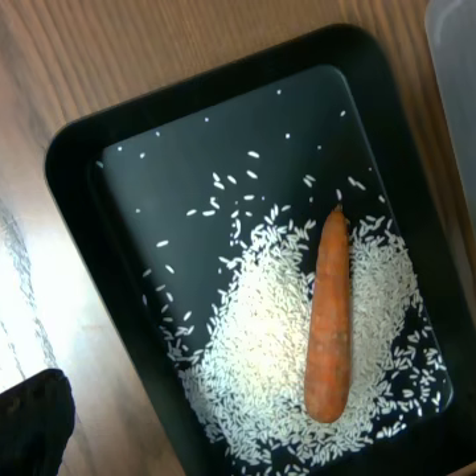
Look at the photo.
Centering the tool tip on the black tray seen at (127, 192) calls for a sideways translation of 8 cm left.
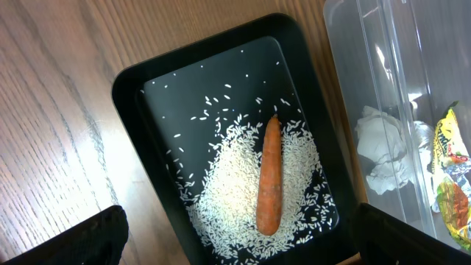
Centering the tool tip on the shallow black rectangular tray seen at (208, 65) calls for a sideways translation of 3 cm left.
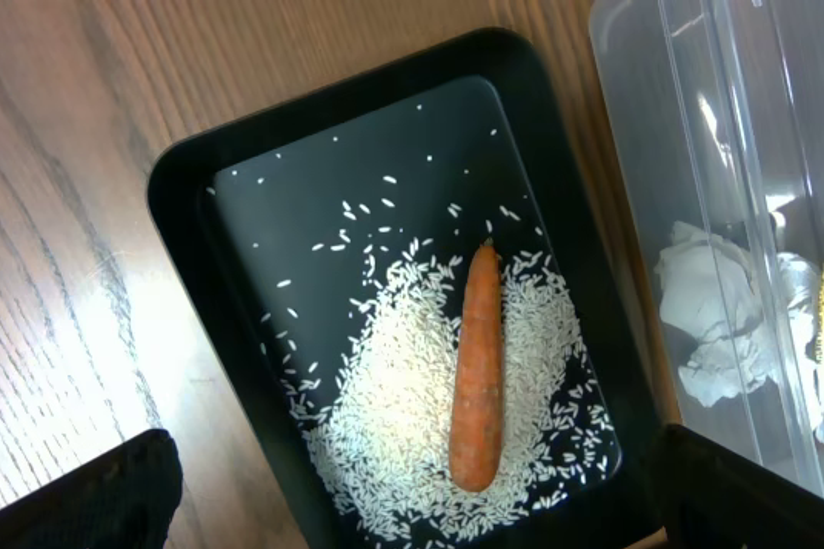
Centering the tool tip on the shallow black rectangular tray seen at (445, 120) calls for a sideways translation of 2 cm right.
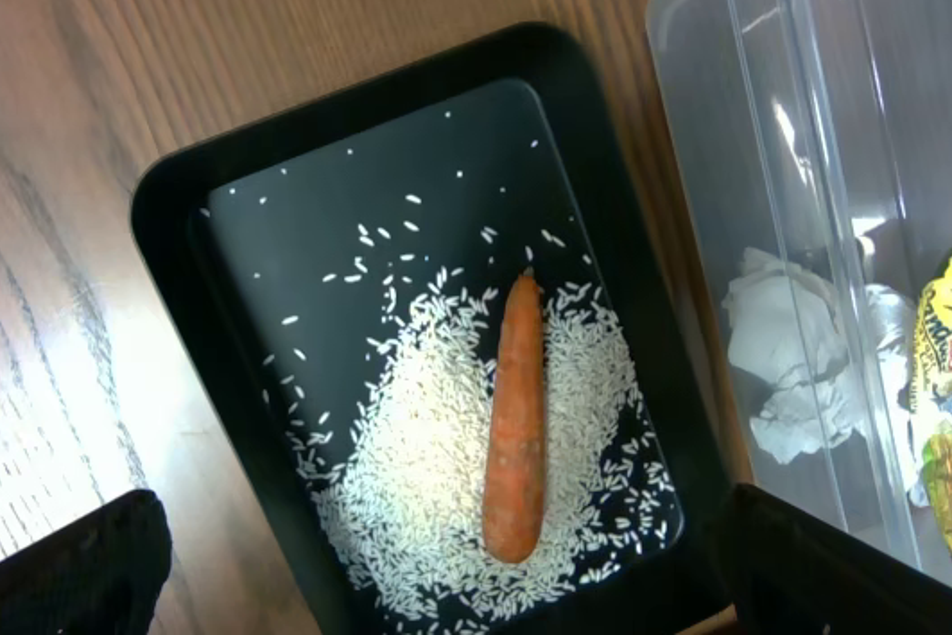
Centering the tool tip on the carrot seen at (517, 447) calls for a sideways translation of 4 cm right.
